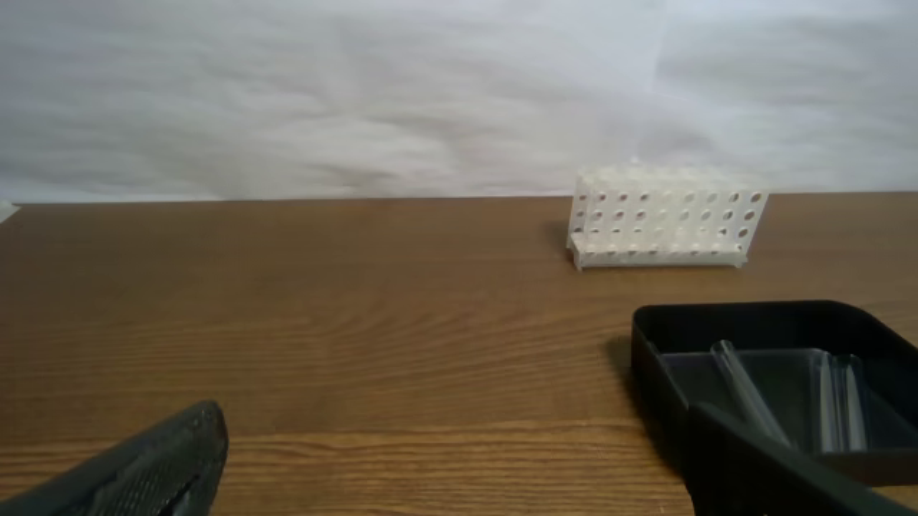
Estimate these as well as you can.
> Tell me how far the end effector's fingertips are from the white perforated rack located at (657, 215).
422mm
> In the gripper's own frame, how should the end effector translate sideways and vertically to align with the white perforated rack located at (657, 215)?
right: 195mm, then down: 90mm
